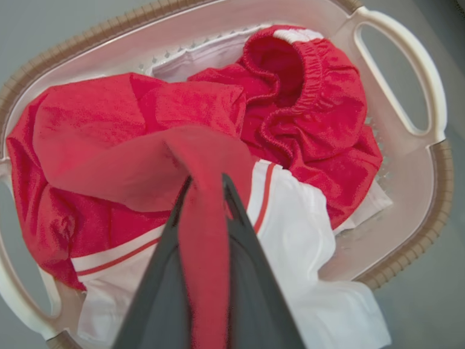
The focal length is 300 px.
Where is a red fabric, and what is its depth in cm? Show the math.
Location: (306, 131)
Edge pixels: (246, 43), (370, 185)
Apparent size = sqrt((370 - 246)^2 + (185 - 43)^2) = 189 px
Physical size ≈ 15.7 cm
Distance = focal length * physical size / apparent size = 300 * 15.7 / 189 = 24.9 cm
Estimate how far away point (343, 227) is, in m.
0.252
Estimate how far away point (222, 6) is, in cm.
23.2
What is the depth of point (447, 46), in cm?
39.5
